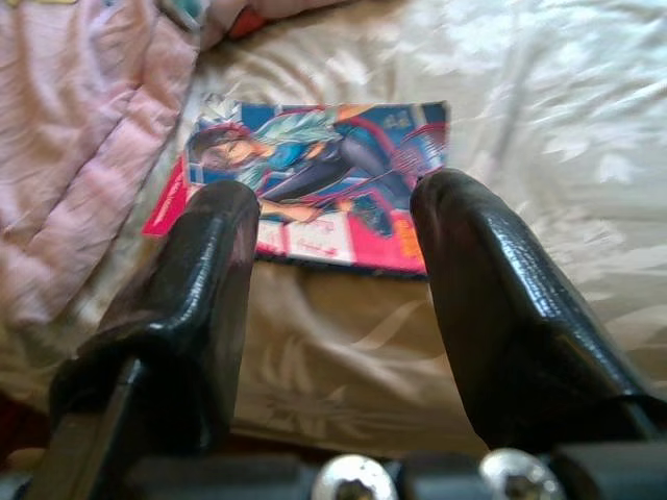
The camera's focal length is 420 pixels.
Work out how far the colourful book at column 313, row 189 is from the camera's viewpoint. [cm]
30.7 centimetres
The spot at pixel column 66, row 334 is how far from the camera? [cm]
31.2 centimetres
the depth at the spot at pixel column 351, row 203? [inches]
11.6 inches
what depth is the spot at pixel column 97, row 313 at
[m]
0.306 metres
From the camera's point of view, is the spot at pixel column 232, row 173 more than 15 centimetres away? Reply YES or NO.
YES
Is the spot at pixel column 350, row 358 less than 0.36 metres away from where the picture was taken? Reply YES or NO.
YES
